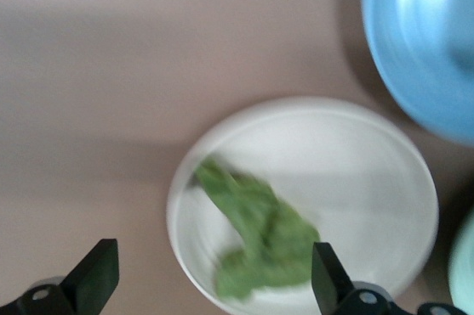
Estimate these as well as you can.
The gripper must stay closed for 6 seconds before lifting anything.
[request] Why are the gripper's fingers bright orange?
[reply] They aren't orange; the gripper's fingers are black.
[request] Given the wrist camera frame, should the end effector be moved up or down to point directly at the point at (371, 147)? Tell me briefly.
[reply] Camera frame says up.
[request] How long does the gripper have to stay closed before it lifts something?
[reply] It has to stay closed for 6 seconds.
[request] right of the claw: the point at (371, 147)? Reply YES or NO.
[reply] YES
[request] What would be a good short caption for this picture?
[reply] Gripper above a dish
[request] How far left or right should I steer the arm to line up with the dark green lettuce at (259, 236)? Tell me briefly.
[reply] Estimate: 2.8cm right.
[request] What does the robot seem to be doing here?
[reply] It seems to be picking up or putting down a leafy-looking green item at a white dish.
